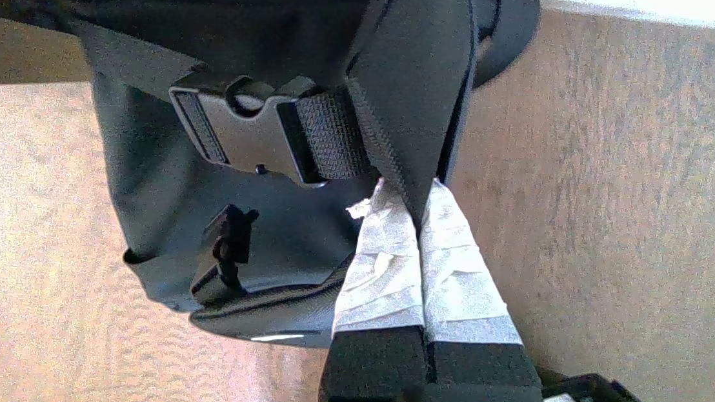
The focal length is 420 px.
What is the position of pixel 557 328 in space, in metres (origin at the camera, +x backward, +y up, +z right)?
(-0.757, -0.236, 0.372)

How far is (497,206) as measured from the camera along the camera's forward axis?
0.662 metres

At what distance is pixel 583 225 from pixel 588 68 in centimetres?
26.5

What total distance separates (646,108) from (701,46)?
0.144 m

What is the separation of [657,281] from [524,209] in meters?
0.378

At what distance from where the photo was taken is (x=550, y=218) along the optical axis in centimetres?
69.8

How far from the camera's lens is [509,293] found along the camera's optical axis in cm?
70.6

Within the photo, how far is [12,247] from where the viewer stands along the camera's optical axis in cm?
49.7

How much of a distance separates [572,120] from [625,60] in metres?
0.133

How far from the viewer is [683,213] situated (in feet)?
2.570

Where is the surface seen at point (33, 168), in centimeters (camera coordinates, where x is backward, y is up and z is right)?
(-48.5, 3.8, -37.1)

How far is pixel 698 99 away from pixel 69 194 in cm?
99.5

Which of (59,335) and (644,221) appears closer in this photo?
(59,335)

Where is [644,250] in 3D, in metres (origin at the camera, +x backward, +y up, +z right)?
(-0.776, -0.094, 0.550)

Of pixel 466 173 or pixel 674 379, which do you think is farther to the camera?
pixel 674 379

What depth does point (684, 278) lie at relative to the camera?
828 millimetres

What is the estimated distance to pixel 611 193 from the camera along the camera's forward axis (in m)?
0.722

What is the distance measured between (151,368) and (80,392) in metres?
0.090

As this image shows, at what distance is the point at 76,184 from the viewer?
50.0 centimetres

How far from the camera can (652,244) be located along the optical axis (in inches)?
30.70
